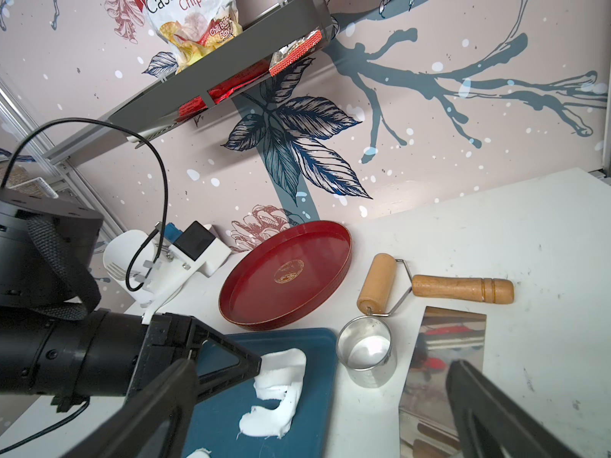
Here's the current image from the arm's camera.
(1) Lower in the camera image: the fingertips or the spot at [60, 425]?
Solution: The spot at [60, 425]
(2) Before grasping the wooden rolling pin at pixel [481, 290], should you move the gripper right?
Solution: Yep
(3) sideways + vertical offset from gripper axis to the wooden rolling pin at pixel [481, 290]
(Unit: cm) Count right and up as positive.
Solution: [19.4, -11.8]
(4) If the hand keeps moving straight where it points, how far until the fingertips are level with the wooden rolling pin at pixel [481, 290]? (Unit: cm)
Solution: 18.7
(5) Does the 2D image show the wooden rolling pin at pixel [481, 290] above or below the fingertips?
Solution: Above
